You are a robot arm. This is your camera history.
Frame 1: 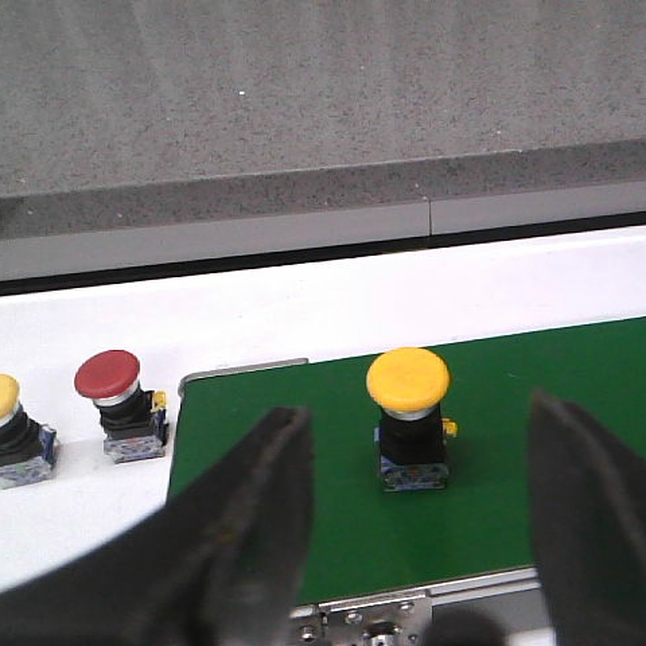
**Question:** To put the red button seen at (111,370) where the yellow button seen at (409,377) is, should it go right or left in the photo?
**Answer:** Right

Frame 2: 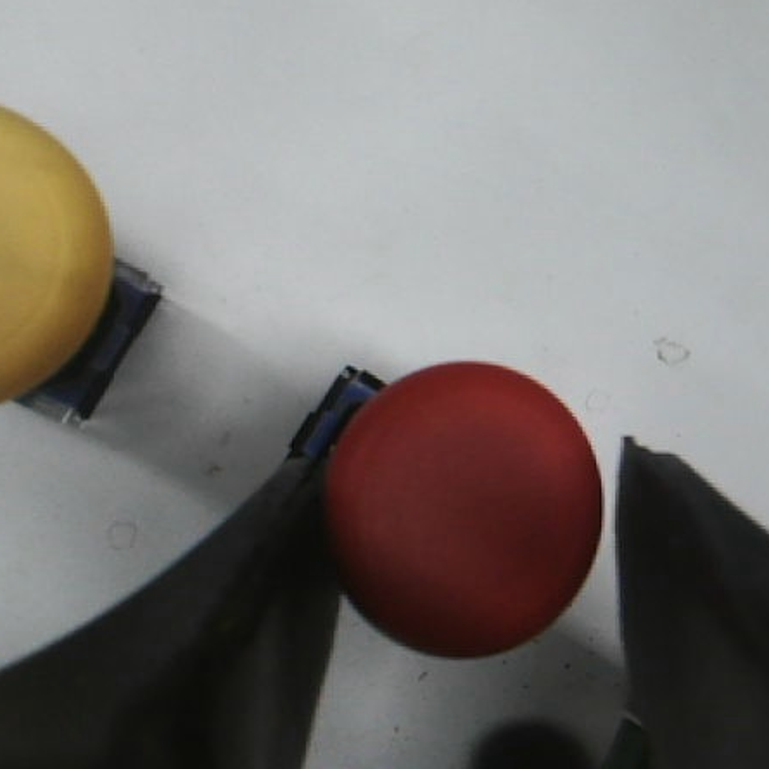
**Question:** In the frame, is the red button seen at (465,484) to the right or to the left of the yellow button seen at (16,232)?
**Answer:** Right

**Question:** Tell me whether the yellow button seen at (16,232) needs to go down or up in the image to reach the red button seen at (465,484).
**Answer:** Down

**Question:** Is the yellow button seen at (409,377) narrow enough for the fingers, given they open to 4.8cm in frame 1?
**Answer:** Yes

